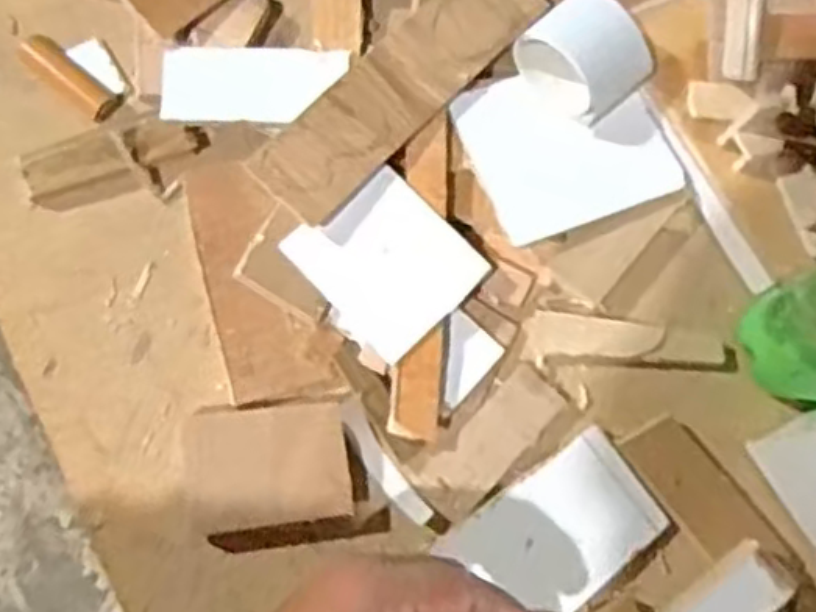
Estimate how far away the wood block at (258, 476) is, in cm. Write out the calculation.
Edges: (184, 468), (349, 468)
Physical size ≈ 7.8 cm
Apparent size = 349 − 184 = 165 px
Focal length ≈ 930 px
Distance = focal length × physical size / apparent size = 930 × 7.8 / 165 = 44.0 cm
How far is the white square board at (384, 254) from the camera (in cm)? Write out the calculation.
Edges: (302, 224), (416, 345)
Physical size ≈ 8.4 cm
Apparent size = √((416 − 302)² + (345 − 224)²) = 166 px
Distance = focal length × physical size / apparent size = 930 × 8.4 / 166 = 47.1 cm
